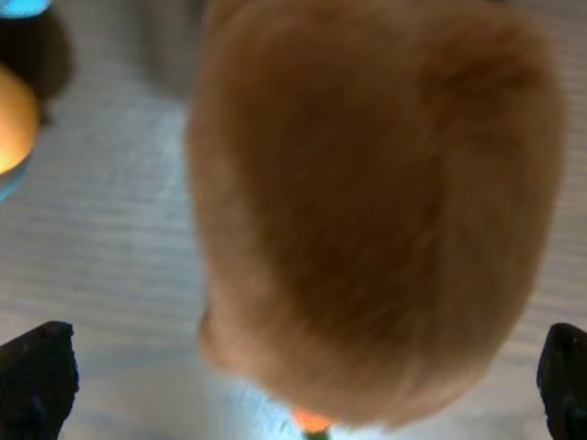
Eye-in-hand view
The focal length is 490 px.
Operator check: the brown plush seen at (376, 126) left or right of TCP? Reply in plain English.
Relative to my fingers, the brown plush is on my right.
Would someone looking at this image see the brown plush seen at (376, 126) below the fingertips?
No.
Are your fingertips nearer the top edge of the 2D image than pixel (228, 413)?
Yes.
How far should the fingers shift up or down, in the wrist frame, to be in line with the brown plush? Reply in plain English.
In the tool frame, the brown plush's up/down displacement from the approach line is 1.9in up.
